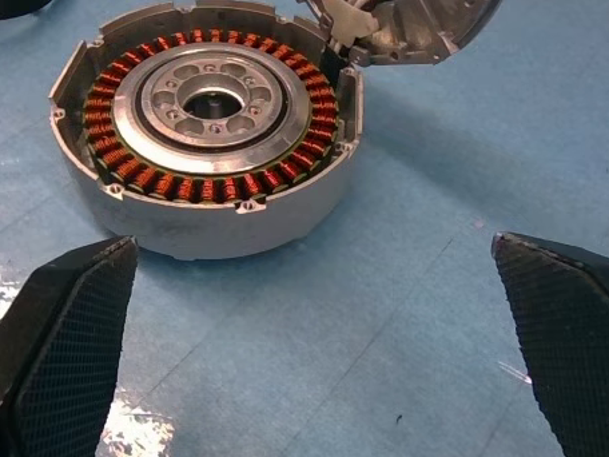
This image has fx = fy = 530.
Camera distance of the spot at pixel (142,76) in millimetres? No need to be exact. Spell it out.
one hundred sixty-nine millimetres
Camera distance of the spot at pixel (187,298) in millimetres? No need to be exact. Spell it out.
one hundred fifty-six millimetres
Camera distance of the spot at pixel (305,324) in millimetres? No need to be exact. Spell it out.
one hundred fifty-six millimetres
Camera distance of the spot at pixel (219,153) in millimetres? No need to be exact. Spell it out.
one hundred fifty-five millimetres
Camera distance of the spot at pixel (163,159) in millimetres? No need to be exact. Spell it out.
one hundred fifty-two millimetres
